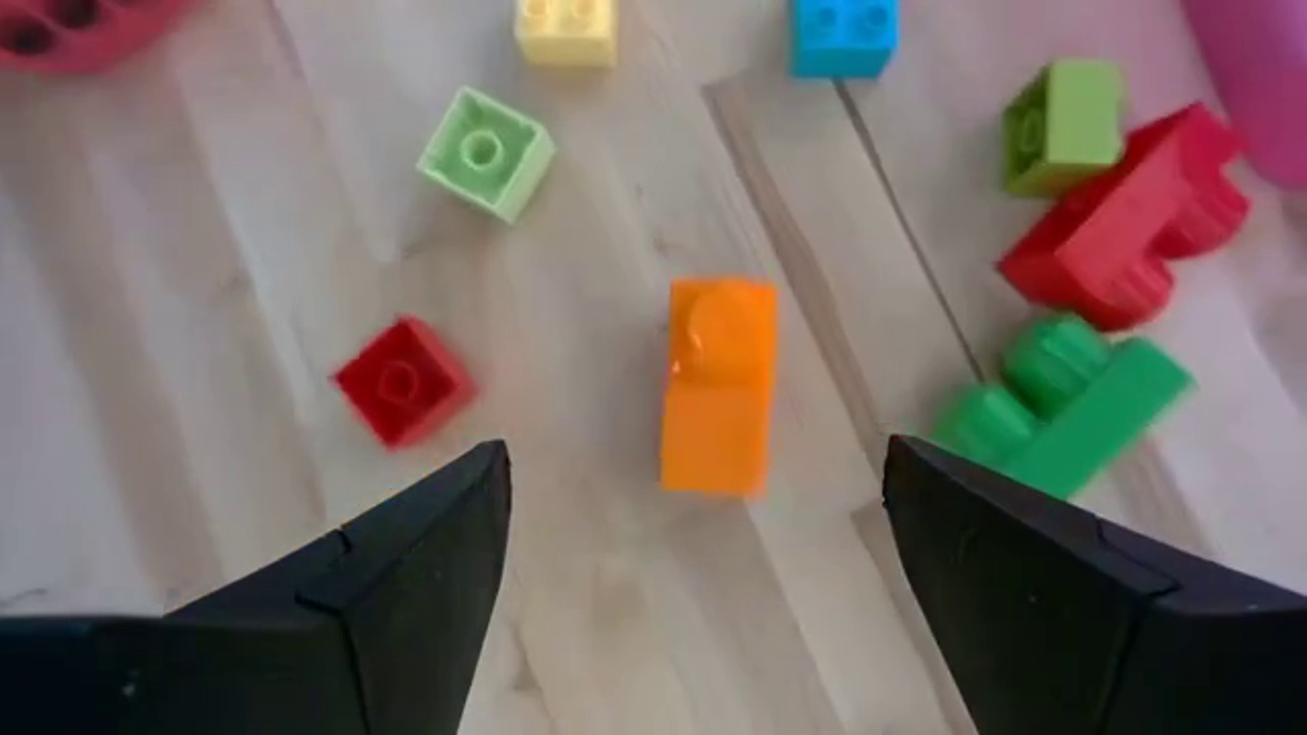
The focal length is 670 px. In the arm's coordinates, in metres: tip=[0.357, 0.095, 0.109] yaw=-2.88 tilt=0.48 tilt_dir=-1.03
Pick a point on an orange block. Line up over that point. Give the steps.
Orange block: at (717, 384)
Where the gripper would land: (729, 456)
Offset right in the picture ≈ -0.003 m
Offset up in the picture ≈ 0.019 m
Picture right, in the arm's axes = (cos(yaw), sin(yaw)) = (cos(-2.88), sin(-2.88)) = (-0.966, -0.259)
Picture up, in the arm's axes = (-sin(yaw), cos(yaw)) = (0.259, -0.966)
Move = offset right × picture right + offset up × picture up = -0.003 × (-0.966, -0.259) + 0.019 × (0.259, -0.966) = (0.008, -0.018) m
Target = tip + move = (0.357, 0.095) + (0.008, -0.018) = (0.365, 0.077) m
Distance to move = √(0.008² + (-0.018)²) = 0.01970 m
Already lined up (within 0.02 m)? 0.01970 < 0.02, so yes
